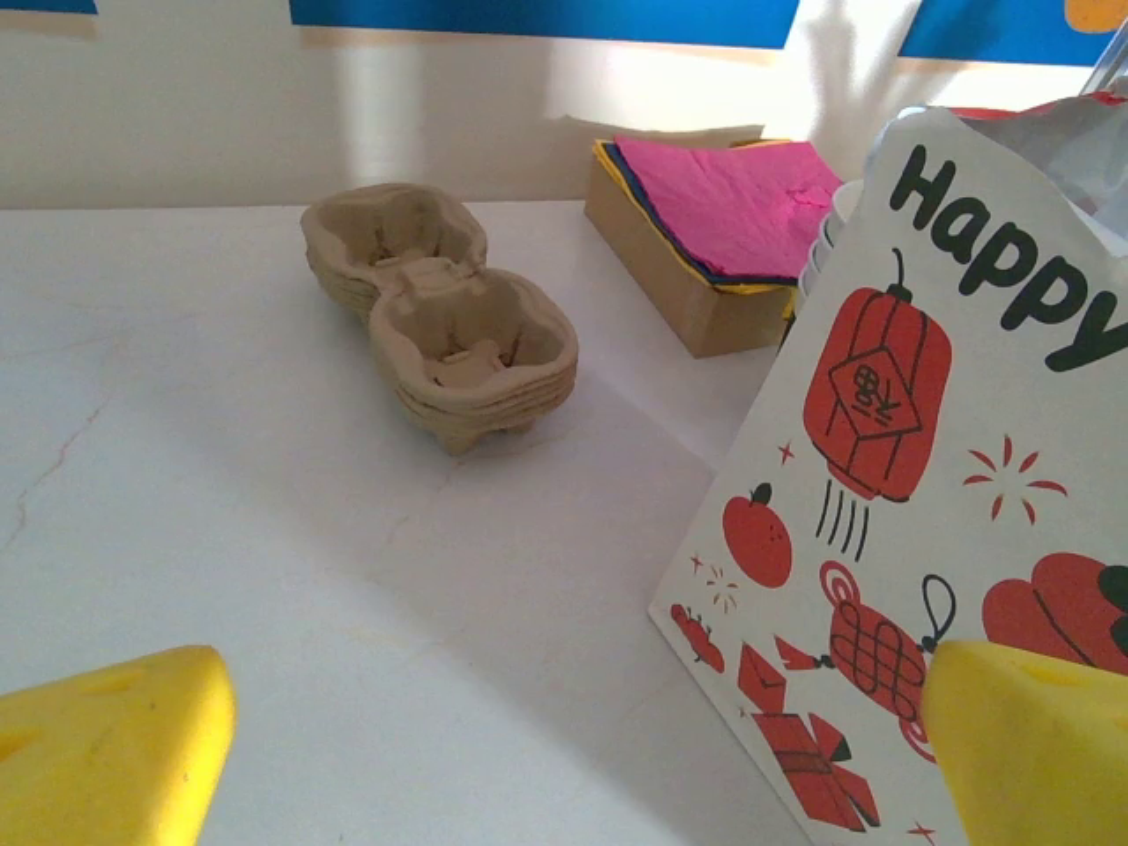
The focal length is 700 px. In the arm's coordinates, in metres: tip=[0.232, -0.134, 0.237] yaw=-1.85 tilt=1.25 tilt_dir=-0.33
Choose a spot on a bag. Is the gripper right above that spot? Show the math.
Bag: at (846, 582)
Spot straight below the gripper: below the picture
Offset right in the picture ≈ 0.103 m
Offset up in the picture ≈ 0.080 m
Picture right, in the arm's axes = (cos(yaw), sin(yaw)) = (cos(-1.85), sin(-1.85)) = (-0.276, -0.961)
Picture up, in the arm's axes = (-sin(yaw), cos(yaw)) = (0.961, -0.276)
Move = offset right × picture right + offset up × picture up = 0.103 × (-0.276, -0.961) + 0.080 × (0.961, -0.276) = (0.048, -0.121) m
New position = tip + move = (0.232, -0.134) + (0.048, -0.121) = (0.280, -0.255) m
Distance to move = √(0.048² + (-0.121)²) = 0.130 m
Lined up (within 0.02 m)? 0.130 ≥ 0.02, so no
